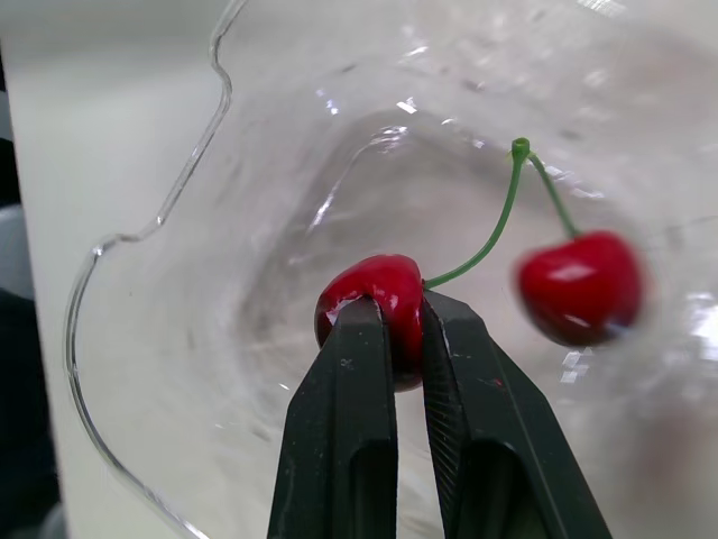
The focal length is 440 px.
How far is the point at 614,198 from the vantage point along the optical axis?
5.99 inches

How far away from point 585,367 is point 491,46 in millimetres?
125

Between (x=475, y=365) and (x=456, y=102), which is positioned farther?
(x=456, y=102)

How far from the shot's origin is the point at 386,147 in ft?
0.584

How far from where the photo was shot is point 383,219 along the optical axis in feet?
0.582

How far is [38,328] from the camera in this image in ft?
0.683

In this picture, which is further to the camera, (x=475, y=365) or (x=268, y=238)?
(x=268, y=238)

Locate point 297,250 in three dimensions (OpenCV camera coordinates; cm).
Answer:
(-2.5, -0.9, 18.5)

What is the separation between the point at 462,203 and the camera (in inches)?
6.67

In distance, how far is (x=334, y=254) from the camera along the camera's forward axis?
182 millimetres

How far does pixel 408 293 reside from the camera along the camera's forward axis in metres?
0.091

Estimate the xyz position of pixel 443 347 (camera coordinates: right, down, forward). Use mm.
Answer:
(14, 12, 73)

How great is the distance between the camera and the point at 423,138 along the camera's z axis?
0.573ft

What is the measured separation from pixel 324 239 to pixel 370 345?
0.376 ft

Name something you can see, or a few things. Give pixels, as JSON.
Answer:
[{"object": "shared green stem", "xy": [502, 219]}]

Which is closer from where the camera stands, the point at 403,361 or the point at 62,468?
the point at 403,361

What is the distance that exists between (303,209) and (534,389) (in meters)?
0.137

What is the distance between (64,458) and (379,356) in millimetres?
202
